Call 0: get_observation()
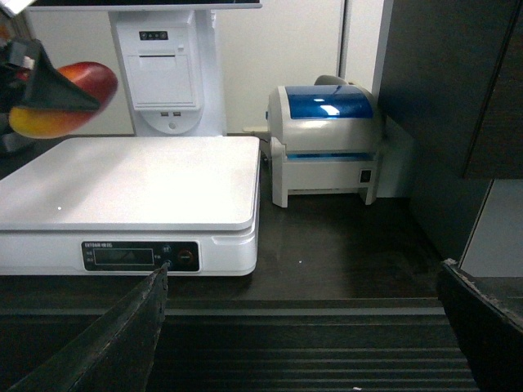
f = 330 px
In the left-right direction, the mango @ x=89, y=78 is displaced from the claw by 19.9 cm left.
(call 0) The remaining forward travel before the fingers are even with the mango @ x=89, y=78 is 28.1 cm.
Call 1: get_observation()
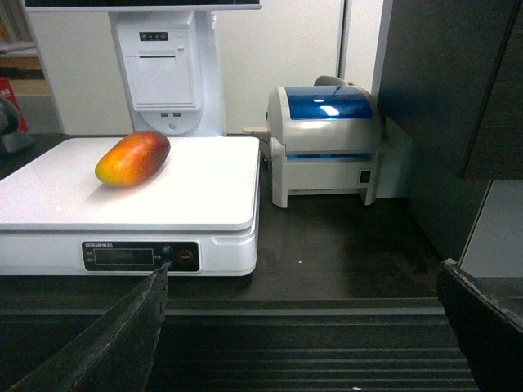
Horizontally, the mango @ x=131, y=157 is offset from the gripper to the left.
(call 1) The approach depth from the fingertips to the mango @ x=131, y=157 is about 30.3 cm.
